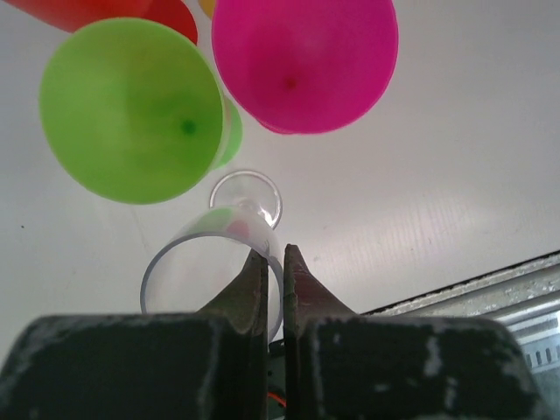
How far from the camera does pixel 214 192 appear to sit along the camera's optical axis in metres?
0.326

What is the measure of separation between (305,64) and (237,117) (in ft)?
0.309

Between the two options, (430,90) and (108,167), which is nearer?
(108,167)

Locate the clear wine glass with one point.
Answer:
(188, 272)

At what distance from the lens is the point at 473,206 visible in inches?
13.35

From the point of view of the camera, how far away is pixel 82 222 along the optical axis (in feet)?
1.073

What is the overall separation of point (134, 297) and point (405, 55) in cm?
35.2

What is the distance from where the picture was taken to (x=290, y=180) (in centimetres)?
32.8

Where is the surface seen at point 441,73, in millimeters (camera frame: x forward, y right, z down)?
(315, 148, -127)

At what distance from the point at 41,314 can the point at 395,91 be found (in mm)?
413

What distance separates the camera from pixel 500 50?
1.026 feet

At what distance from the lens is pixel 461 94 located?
319mm

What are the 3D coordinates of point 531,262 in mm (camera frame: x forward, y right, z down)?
(353, 261, 55)

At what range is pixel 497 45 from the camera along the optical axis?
31.2 cm

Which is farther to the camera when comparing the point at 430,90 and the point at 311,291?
the point at 430,90

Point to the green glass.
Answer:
(132, 108)

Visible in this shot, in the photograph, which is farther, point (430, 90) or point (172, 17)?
point (430, 90)

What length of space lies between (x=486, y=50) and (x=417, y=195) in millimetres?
147

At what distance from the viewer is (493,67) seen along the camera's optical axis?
12.42 inches
